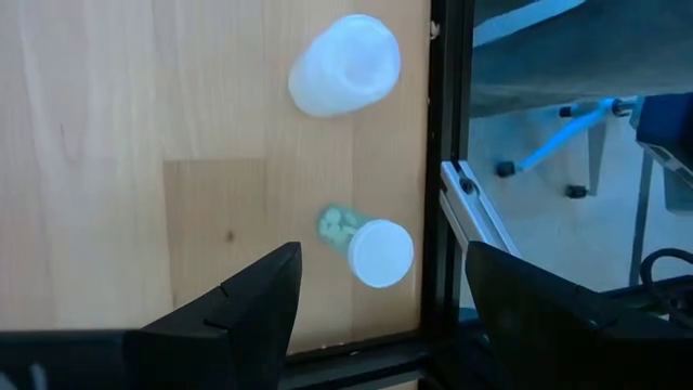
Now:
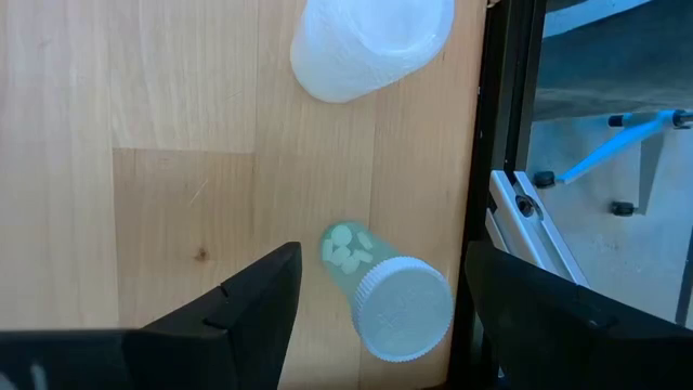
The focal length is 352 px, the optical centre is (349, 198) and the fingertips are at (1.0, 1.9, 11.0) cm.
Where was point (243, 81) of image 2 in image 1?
[254, 105]
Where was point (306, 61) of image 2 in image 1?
[301, 90]
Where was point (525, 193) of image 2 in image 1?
[467, 176]
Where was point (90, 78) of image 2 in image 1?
[145, 110]
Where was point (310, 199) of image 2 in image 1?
[307, 190]
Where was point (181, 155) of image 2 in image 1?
[211, 163]
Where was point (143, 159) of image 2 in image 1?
[184, 168]
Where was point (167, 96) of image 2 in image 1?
[200, 119]
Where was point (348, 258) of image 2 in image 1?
[339, 232]
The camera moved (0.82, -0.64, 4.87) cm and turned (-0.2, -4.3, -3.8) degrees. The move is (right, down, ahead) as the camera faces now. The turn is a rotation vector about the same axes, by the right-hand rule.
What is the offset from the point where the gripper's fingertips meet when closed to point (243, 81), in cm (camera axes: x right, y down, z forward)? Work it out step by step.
Match in image 1: (254, 105)
Lens distortion: small
With the camera's turn undone = (254, 105) rotated by (0.2, 4.3, 3.8) degrees = (288, 100)
Parallax in x = 288 - 243 = 45 px
Pixels from centre = 288 - 349 = -61 px
Depth = (focal length * move right - pixels from centre * move ahead) / parallax = (352 * 0.82 - (-61) * 4.87) / 45 = (288.64 - (-297.07)) / 45 = 585.71 / 45 = 13.0 cm
Right of the camera = (x - centre x) * depth / focal length = (243 - 349) * 13.0 / 352 = -3.9 cm
Down from the camera = (y - centre y) * depth / focal length = (81 - 198) * 13.0 / 352 = -4.3 cm
From the fingertips = (right, down, depth) - fingertips = (-3.9, -4.3, 13.0) - (1.0, 1.9, 11.0) = (-4.9, -6.2, 2.0) cm
Would the fingertips close on that exact spot? no
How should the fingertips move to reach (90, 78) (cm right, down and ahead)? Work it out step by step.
Match in image 1: (145, 110)
Lens distortion: small
With the camera's turn undone = (145, 110) rotated by (0.2, 4.3, 3.8) degrees = (185, 100)
Parallax in x = 185 - 90 = 95 px
Pixels from centre = 185 - 349 = -164 px
Depth = (focal length * move right - pixels from centre * move ahead) / parallax = (352 * 0.82 - (-164) * 4.87) / 95 = (288.64 - (-798.68)) / 95 = 1087.32 / 95 = 11.4 cm
Right of the camera ≈ -8.5 cm
Down from the camera ≈ -4.0 cm
From the fingertips = (right, down, depth) - fingertips = (-8.5, -4.0, 11.4) - (1.0, 1.9, 11.0) = (-9.5, -5.9, 0.4) cm
Would the fingertips close on that exact spot? no
